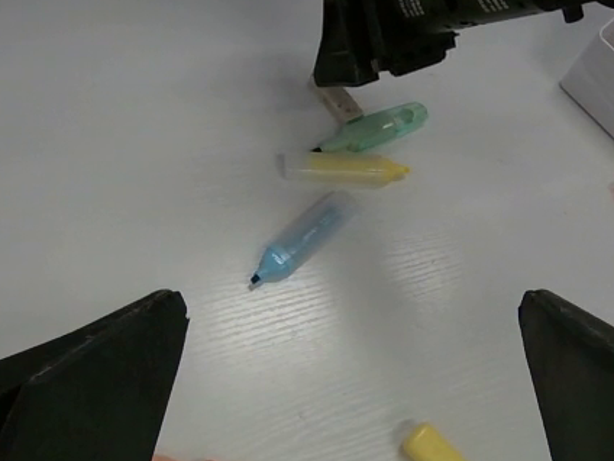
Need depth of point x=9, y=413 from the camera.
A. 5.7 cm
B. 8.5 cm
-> B. 8.5 cm
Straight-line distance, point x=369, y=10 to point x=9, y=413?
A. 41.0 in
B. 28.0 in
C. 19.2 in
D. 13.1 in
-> D. 13.1 in
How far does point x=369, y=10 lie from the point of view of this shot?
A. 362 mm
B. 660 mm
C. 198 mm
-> A. 362 mm
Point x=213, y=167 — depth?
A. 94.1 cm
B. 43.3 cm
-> B. 43.3 cm
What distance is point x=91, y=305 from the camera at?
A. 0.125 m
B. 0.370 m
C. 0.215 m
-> B. 0.370 m
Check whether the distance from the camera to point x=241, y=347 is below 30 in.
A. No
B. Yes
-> B. Yes
